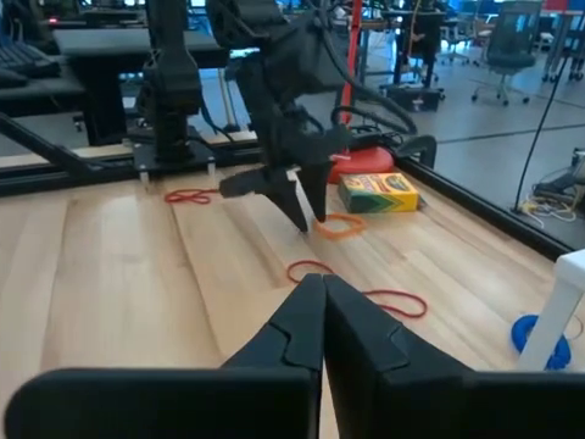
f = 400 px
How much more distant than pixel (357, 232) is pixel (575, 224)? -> 66.8 inches
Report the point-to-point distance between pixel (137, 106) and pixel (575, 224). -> 95.6 inches
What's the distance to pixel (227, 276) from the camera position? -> 16.4 inches
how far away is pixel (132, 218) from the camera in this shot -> 20.4 inches
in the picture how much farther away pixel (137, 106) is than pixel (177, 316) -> 10.3 inches
